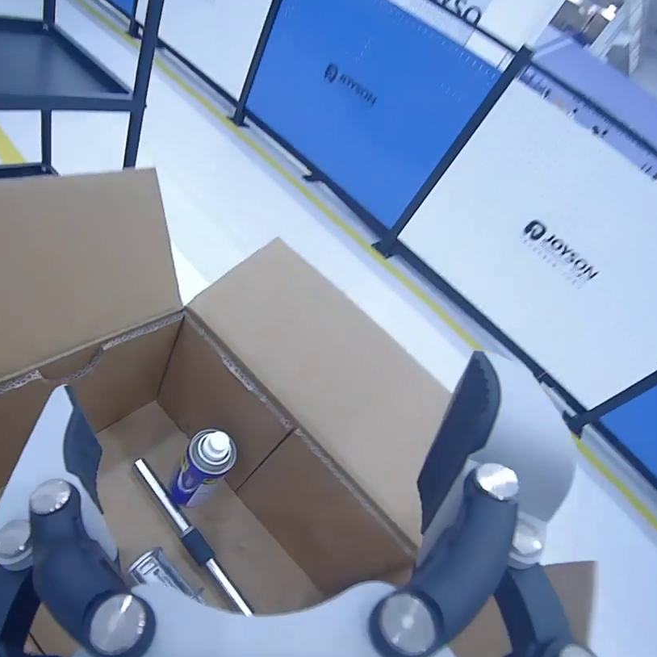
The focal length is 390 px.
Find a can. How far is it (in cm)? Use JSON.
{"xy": [209, 455], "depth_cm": 32.3}
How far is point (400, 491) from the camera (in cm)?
30.5
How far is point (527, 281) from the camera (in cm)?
201.7
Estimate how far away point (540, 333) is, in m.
2.058
